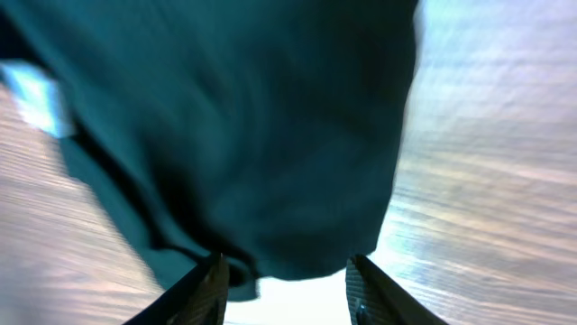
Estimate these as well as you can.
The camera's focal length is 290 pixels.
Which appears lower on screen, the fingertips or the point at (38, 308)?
The point at (38, 308) is lower in the picture.
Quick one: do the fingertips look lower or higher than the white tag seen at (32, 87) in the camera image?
In the camera image, the fingertips appear lower than the white tag seen at (32, 87).
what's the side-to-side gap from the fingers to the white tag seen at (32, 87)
17.0 cm to the left to line up with the white tag seen at (32, 87).
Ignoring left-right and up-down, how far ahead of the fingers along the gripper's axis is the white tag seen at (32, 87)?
Looks like 12.4 cm.
